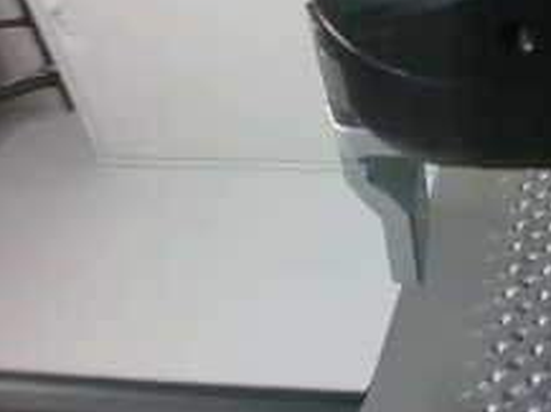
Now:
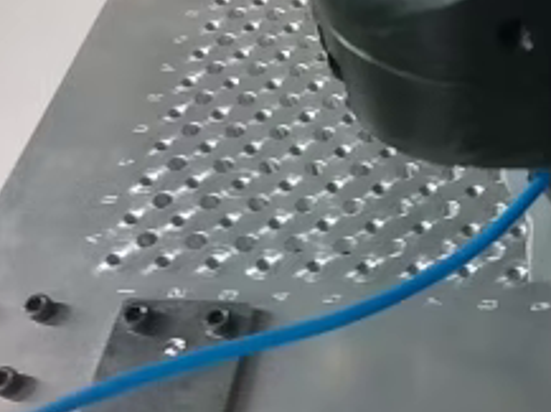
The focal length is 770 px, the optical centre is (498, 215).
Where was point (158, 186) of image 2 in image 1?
[502, 386]
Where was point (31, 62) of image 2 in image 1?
[188, 257]
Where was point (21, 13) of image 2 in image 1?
[180, 214]
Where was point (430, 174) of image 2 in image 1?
out of view
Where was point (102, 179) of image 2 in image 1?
[453, 378]
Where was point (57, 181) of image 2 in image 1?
[415, 379]
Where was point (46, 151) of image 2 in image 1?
[401, 352]
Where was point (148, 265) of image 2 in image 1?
out of view
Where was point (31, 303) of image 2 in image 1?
out of view
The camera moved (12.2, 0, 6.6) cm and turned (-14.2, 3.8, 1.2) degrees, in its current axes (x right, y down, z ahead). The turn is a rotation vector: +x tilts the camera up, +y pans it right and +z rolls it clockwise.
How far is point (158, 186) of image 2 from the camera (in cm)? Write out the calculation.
In image 1: (502, 386)
Lens distortion: small
With the camera's turn undone = (502, 386) rotated by (14.2, -3.8, -1.2) degrees = (453, 193)
Disparity in x = 453 - 158 = 295 px
Pixels from centre = 453 - 498 = -45 px
Depth = (focal length · move right - pixels from centre · move ahead) / disparity = (770 · 12.2 - (-45) · 6.6) / 295 = (9394 - (-297)) / 295 = 9691 / 295 = 32.9 cm
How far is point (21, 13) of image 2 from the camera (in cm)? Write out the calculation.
In image 1: (180, 214)
Lens distortion: small
With the camera's turn undone = (180, 214) rotated by (14.2, -3.8, -1.2) degrees = (105, 24)
Disparity in x = 105 - 21 = 84 px
Pixels from centre = 105 - 498 = -393 px
Depth = (focal length · move right - pixels from centre · move ahead) / disparity = (770 · 12.2 - (-393) · 6.6) / 84 = (9394 - (-2593.8)) / 84 = 11987.8 / 84 = 142.7 cm
